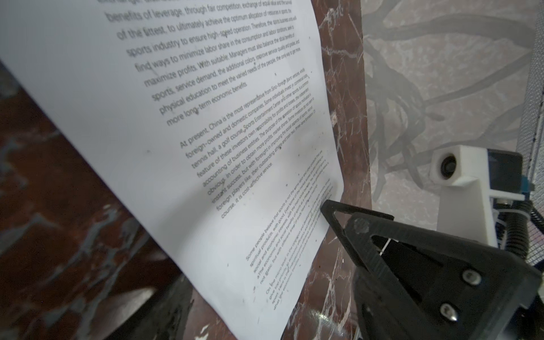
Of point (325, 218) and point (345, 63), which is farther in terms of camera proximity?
point (345, 63)

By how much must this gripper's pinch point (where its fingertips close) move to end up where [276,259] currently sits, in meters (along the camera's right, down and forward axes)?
(0.006, 0.020, 0.064)

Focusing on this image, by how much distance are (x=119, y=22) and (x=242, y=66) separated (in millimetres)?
64

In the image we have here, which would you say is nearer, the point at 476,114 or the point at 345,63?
the point at 345,63

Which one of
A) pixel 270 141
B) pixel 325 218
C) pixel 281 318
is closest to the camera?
pixel 270 141

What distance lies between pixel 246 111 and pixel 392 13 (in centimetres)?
39.2

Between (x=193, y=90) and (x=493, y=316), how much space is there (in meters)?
0.18

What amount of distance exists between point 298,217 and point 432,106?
36.2 centimetres

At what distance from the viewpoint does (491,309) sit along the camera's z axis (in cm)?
9.5

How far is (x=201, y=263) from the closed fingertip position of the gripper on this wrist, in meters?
0.04

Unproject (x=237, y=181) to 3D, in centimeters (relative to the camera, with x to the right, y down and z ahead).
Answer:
(-2.1, 0.7, 12.2)

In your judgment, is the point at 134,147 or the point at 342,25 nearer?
the point at 134,147

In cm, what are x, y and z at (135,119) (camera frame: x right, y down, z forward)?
(-5.5, -1.9, 7.8)

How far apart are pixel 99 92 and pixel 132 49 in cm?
2.1

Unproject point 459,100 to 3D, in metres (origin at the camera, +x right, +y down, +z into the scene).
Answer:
(0.331, -0.113, 0.335)

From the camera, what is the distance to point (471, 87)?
0.32 m

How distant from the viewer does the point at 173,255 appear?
9.2 centimetres

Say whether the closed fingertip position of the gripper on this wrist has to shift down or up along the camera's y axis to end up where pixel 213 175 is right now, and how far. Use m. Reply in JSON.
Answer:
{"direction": "up", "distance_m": 0.047}

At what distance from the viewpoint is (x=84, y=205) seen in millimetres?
67

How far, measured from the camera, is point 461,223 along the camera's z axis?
0.16 metres

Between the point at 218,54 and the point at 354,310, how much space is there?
16.77 inches

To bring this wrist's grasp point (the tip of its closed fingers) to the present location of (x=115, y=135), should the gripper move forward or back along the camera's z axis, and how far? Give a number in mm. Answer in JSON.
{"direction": "back", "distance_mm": 21}

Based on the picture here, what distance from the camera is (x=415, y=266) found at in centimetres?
13.0

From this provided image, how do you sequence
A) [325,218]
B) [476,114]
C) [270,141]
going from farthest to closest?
[476,114] → [325,218] → [270,141]

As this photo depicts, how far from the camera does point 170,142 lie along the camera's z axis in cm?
8.9

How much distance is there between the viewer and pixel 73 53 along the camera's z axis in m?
0.06

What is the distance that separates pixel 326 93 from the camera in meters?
0.22
